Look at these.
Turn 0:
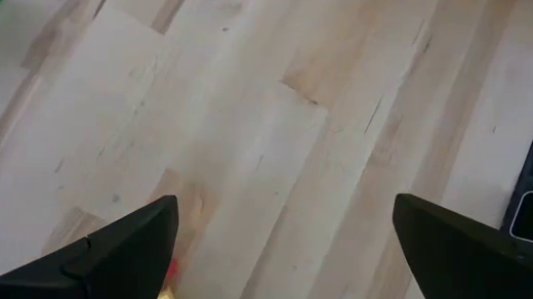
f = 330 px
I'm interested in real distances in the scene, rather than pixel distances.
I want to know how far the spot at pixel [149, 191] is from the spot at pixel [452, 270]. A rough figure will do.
around 187 millimetres
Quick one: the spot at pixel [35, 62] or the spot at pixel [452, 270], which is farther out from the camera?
the spot at pixel [35, 62]
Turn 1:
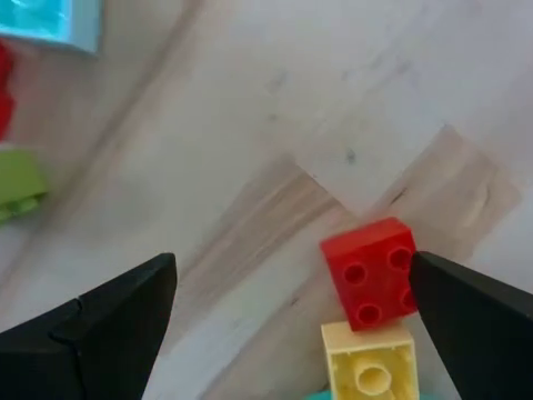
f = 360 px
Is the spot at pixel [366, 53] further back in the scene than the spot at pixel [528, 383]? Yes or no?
yes
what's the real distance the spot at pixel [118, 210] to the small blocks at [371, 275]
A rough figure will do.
around 102 millimetres
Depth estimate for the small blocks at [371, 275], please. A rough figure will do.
around 128 millimetres
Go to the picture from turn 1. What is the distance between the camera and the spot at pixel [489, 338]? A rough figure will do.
around 75 millimetres
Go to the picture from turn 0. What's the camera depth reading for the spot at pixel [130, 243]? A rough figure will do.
around 75 millimetres
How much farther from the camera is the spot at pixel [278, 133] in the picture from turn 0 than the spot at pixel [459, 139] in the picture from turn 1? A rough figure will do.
107 millimetres
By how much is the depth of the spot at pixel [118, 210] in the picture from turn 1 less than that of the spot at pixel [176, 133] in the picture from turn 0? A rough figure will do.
80 millimetres
